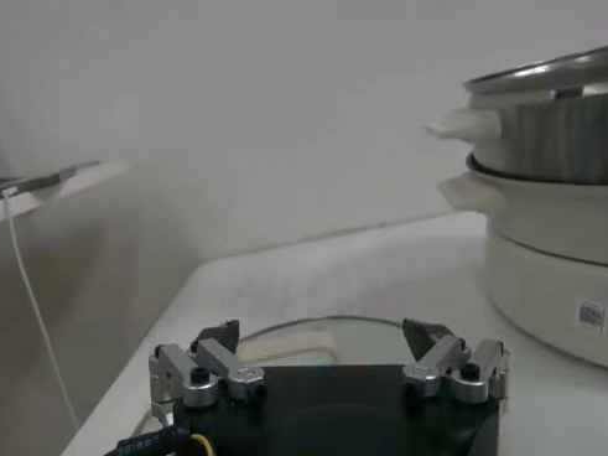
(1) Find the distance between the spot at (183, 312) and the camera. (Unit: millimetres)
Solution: Around 560 mm.
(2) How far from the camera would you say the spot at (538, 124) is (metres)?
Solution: About 0.273 m.
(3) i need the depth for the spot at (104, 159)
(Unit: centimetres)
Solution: Roughly 70.2 cm from the viewpoint.
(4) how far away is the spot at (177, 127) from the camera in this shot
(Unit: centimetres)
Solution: About 68.3 cm.
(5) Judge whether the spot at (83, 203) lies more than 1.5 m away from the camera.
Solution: no
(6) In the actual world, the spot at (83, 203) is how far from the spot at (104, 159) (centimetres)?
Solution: Close to 9.5 cm.
